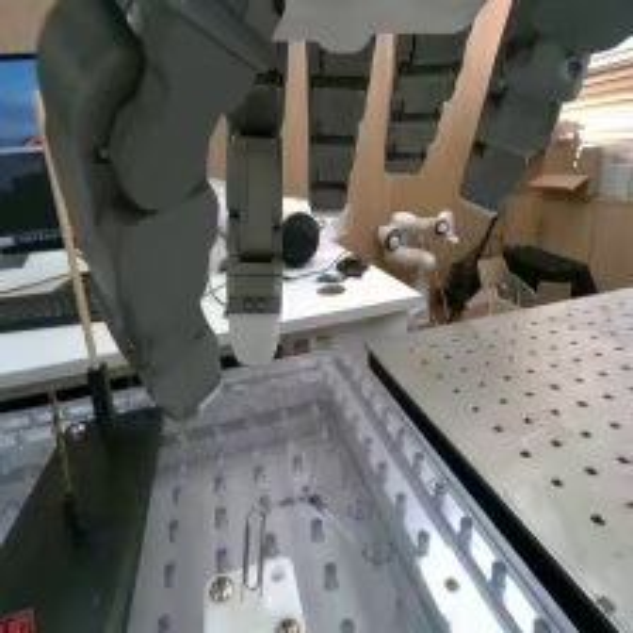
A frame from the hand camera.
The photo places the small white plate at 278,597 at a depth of 166 millimeters.
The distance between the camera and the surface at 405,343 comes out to 398 millimeters.
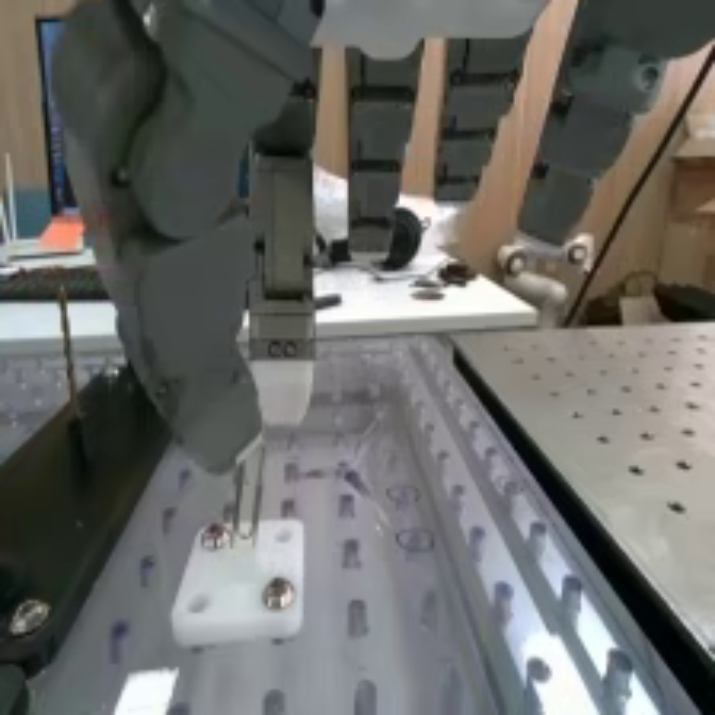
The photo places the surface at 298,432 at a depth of 244 millimeters.
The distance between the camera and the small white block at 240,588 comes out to 143 millimeters.
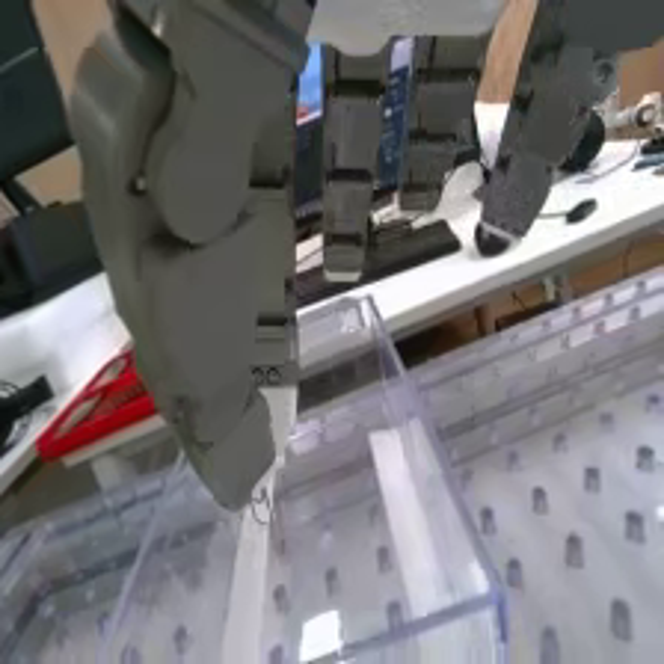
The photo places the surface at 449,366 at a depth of 299 millimeters.
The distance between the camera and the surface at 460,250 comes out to 718 millimeters.
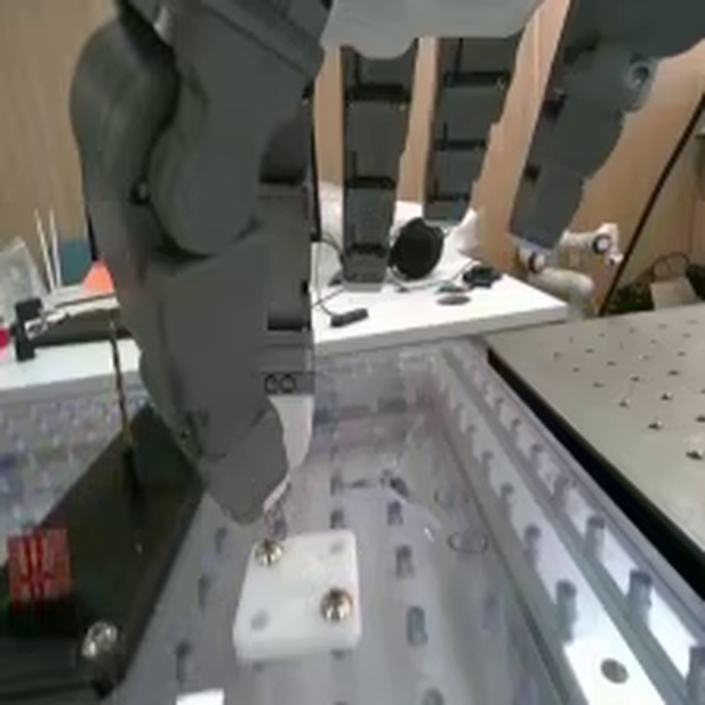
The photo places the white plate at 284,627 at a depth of 190 millimeters.
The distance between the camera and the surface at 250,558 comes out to 234 millimeters.
